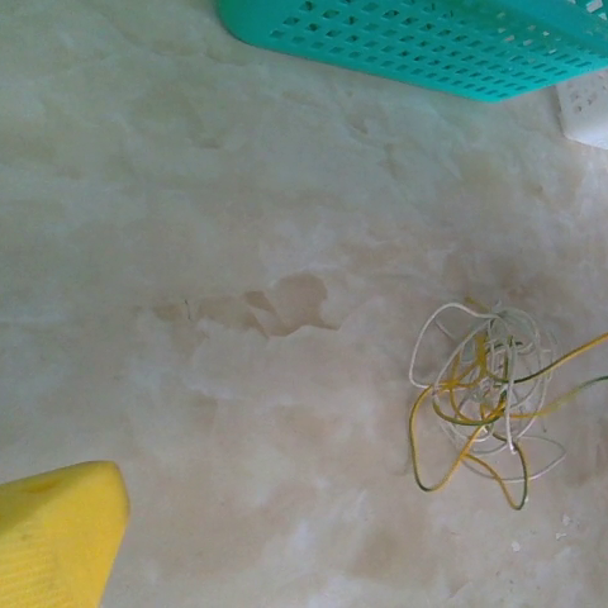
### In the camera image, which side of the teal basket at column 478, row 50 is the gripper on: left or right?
Left.

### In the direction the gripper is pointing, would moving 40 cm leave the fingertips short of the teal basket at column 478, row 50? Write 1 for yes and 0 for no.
0

